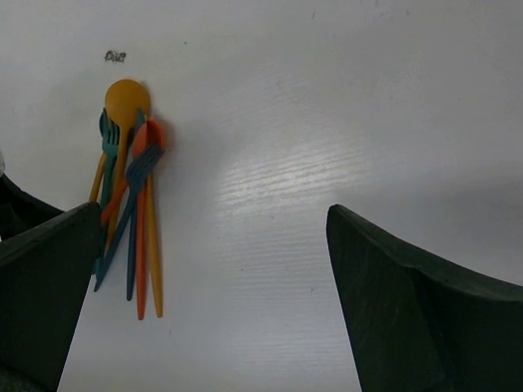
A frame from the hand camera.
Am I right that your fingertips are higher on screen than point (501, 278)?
Yes.
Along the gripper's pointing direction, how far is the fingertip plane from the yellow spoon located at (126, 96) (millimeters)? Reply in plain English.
Counting only the direction the gripper points, the yellow spoon located at (126, 96) is ahead of the jaw tips by 197 millimeters.
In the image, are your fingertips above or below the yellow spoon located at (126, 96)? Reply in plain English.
In the image, the fingertips are below the yellow spoon located at (126, 96).
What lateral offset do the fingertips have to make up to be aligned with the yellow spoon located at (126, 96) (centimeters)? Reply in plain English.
Measured sideways from the fingers, the position of the yellow spoon located at (126, 96) is 8.9 centimeters to the left.
